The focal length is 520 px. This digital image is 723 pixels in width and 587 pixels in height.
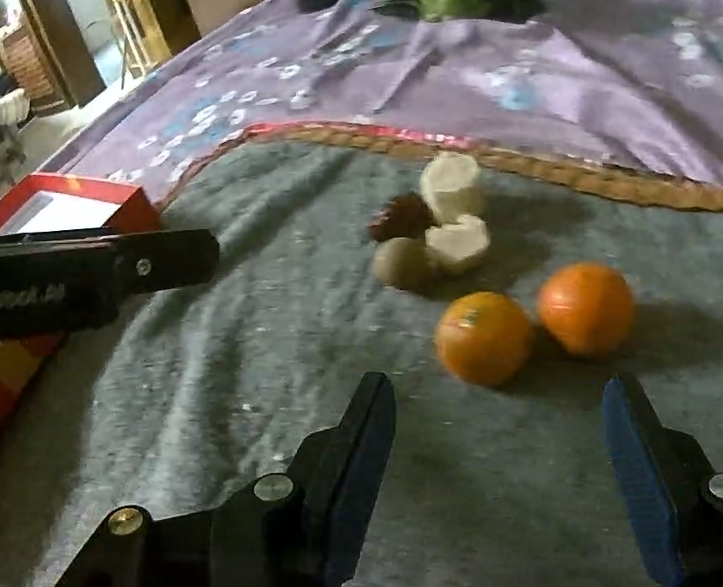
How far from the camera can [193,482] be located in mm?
196

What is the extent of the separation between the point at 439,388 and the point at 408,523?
0.05 metres

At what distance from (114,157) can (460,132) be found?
1.144 ft

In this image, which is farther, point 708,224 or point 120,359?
point 120,359

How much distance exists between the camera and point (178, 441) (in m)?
0.21

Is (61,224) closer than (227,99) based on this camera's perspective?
Yes

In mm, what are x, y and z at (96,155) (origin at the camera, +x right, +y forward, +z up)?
(-285, 483, 133)

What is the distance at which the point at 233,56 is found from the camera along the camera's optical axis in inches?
21.13

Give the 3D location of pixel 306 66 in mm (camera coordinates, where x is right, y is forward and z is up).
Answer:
(-58, 445, 203)

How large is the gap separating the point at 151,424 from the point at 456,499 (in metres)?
0.14

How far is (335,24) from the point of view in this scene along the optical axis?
50.4 centimetres

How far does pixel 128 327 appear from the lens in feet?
0.87

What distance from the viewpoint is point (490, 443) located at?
0.17 m

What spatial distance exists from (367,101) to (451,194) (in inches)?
6.70

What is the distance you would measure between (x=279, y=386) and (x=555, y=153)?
0.18 metres

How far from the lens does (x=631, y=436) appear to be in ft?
0.28

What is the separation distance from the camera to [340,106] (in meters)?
0.37

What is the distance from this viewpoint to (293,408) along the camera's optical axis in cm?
20.7

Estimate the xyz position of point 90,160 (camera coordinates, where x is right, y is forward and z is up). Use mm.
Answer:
(-289, 479, 127)

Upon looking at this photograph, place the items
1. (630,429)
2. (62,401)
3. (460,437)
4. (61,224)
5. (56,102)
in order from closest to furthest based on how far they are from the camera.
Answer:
(630,429) < (460,437) < (62,401) < (61,224) < (56,102)

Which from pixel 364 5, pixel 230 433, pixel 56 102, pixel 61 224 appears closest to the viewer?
pixel 230 433

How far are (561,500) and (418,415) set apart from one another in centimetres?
6.1

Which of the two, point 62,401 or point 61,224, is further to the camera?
point 61,224
